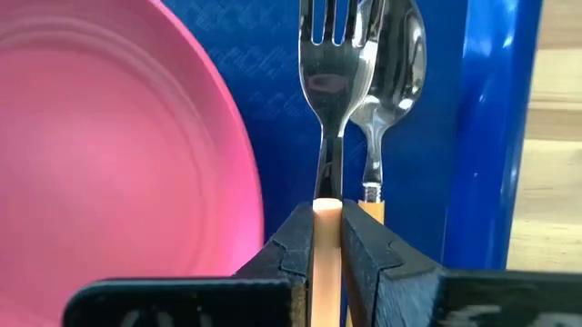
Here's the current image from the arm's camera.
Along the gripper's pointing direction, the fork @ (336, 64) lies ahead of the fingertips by 31 mm.
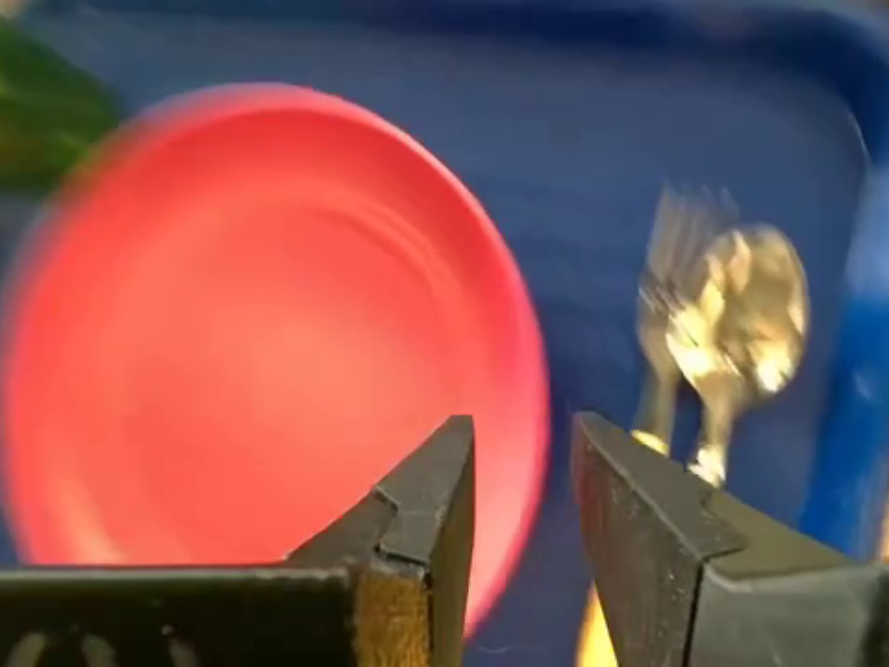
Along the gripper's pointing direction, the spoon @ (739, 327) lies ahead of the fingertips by 108 mm.
